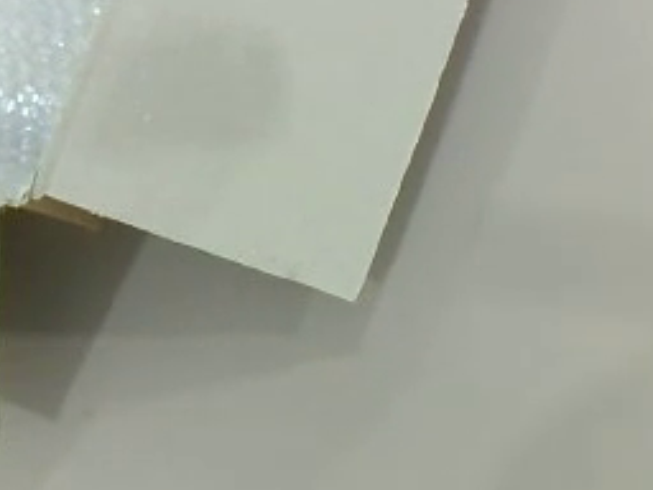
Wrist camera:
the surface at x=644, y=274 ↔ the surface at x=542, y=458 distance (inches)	3.5
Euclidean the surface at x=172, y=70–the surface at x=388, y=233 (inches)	4.6
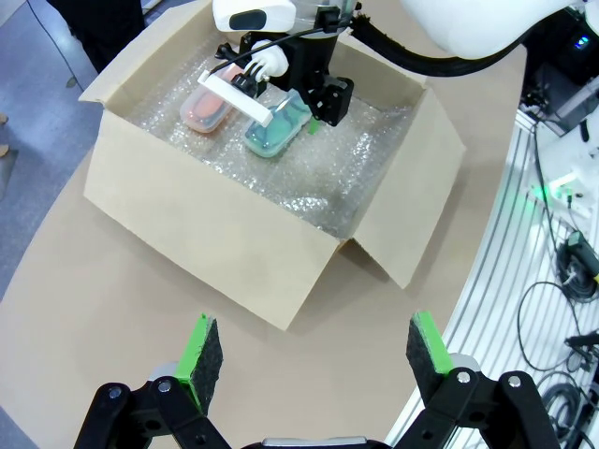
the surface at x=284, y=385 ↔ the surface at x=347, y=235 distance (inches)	8.1
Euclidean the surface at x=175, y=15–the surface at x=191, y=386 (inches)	21.5
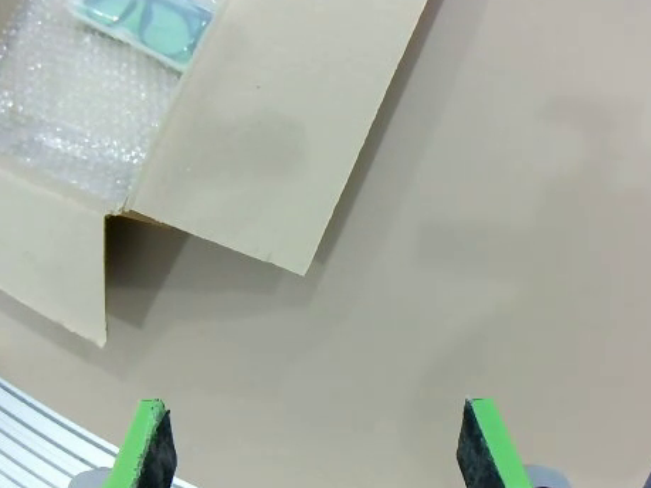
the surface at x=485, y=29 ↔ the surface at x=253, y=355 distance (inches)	12.6
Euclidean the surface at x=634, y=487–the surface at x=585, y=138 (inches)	11.8
